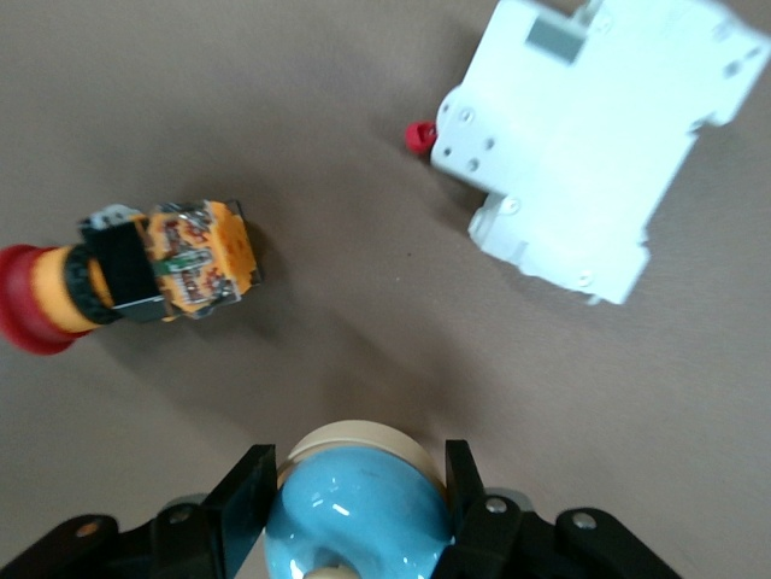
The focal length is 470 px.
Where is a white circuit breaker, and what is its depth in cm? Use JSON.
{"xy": [574, 115], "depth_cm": 11.9}
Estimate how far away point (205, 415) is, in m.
0.185
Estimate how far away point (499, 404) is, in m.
0.175
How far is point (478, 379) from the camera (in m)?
0.173
